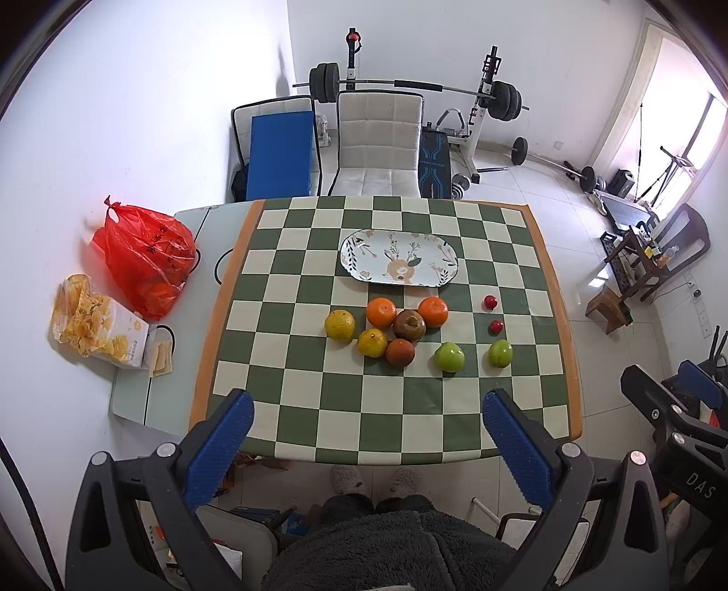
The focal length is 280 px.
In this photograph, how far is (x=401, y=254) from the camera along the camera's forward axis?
2.161ft

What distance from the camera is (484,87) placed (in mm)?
1408

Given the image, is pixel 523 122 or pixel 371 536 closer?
pixel 371 536

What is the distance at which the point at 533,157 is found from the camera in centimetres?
214.4

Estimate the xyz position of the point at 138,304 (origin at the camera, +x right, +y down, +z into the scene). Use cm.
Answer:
(-59.0, -1.1, 54.4)

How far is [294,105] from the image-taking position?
0.984 meters

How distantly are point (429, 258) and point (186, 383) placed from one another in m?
0.640

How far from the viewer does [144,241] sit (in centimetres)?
48.5

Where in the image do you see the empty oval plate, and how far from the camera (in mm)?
(399,264), 645 mm

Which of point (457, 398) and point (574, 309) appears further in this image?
point (574, 309)

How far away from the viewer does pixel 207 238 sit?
2.300ft

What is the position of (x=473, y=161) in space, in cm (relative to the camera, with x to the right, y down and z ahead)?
(93.6, -128.7, 205.8)

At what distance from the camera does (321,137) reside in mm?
2084

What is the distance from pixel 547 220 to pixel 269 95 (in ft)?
7.195

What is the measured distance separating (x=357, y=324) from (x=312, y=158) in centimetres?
102.1

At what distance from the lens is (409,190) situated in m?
1.210

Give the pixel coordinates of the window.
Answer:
[710,132]

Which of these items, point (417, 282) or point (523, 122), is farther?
point (523, 122)

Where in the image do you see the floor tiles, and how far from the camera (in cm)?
(587, 282), 152.0 cm

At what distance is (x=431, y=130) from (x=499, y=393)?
7.725 ft
